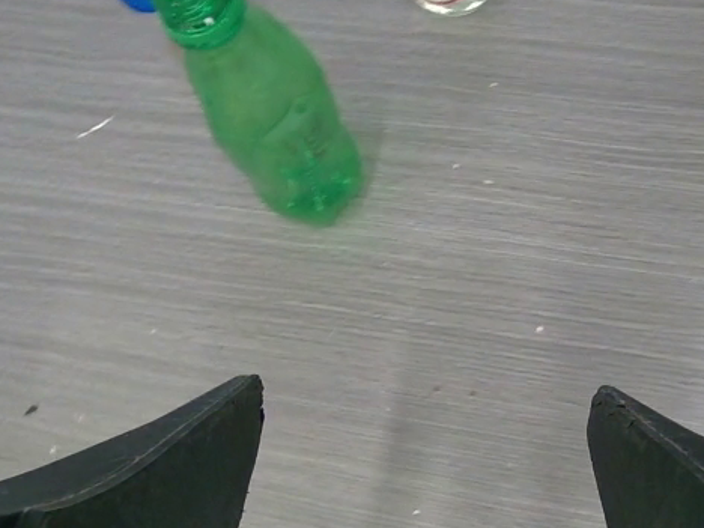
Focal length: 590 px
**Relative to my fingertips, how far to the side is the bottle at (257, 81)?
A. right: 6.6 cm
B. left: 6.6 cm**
B

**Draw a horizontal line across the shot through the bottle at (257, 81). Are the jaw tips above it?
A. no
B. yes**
A

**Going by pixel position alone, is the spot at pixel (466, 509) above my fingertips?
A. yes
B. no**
B

